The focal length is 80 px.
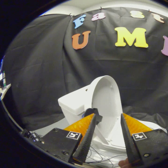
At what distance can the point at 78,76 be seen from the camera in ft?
4.131

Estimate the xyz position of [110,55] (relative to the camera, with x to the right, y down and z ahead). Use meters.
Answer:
(0.318, -0.438, 0.873)

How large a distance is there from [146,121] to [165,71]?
3.141 feet

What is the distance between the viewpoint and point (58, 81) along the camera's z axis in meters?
1.214

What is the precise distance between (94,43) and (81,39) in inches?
10.56

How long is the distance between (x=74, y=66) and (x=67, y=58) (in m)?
0.220

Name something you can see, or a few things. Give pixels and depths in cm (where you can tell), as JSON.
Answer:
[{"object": "white tank", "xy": [72, 102], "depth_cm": 27.6}, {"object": "white toilet", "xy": [110, 142]}]

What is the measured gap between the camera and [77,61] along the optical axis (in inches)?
45.73

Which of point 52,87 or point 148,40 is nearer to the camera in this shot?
point 148,40

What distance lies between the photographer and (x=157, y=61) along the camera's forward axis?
0.525 metres

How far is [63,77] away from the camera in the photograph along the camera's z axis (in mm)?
1275

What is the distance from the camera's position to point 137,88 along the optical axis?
81.2cm

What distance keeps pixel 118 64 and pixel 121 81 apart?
25.6 cm

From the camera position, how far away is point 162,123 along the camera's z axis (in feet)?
1.570

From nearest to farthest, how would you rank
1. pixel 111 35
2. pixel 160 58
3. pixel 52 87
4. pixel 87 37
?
pixel 160 58, pixel 111 35, pixel 87 37, pixel 52 87

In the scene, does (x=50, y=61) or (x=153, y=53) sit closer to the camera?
(x=153, y=53)

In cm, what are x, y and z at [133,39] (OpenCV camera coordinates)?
(51.2, -63.6, 59.7)

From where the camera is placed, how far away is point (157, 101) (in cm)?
64.1
